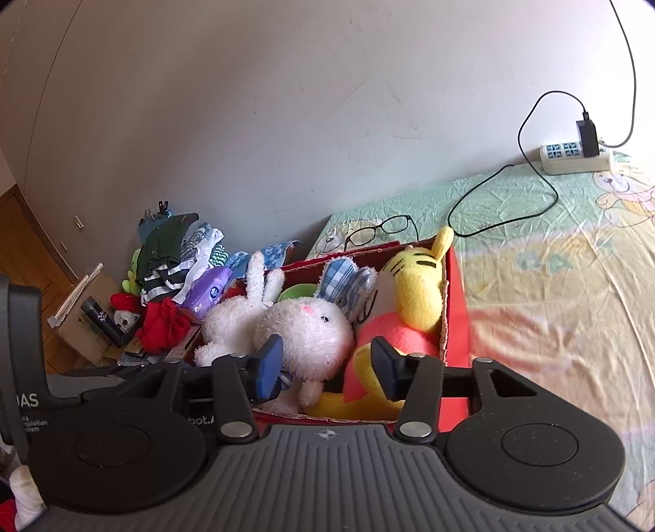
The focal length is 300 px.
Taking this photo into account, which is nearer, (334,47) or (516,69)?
(516,69)

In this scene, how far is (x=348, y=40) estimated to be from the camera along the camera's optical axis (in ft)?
1.670

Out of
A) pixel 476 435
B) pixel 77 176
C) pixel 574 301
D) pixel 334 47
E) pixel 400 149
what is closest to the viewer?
pixel 476 435

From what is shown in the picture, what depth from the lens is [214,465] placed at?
0.044 metres

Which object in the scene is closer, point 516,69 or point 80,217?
point 516,69

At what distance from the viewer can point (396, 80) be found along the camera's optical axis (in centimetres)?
54.2

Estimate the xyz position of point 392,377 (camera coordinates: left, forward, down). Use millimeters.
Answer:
(-21, 97, 38)

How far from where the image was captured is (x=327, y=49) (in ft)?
1.750

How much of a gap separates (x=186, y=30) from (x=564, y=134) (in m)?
0.943

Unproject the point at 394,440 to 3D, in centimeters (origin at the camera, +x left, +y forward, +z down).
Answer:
(-1.3, 5.4, 3.5)

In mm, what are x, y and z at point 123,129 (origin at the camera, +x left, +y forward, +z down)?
(722, 815, -481)

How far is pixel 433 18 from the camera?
1.396 ft

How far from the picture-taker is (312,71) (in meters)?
0.576

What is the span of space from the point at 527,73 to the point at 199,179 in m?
0.923

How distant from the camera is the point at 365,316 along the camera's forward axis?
0.255 m

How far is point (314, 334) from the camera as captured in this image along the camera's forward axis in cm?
23.0

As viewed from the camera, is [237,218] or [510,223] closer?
[510,223]

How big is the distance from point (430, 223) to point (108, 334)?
102.7 cm

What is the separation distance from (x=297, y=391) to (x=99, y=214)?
4.922 feet

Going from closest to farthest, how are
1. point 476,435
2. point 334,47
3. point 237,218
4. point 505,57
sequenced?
point 476,435 → point 505,57 → point 334,47 → point 237,218

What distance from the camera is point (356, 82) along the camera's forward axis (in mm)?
570

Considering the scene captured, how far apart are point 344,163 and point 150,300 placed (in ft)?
2.179

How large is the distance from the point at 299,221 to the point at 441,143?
0.444m
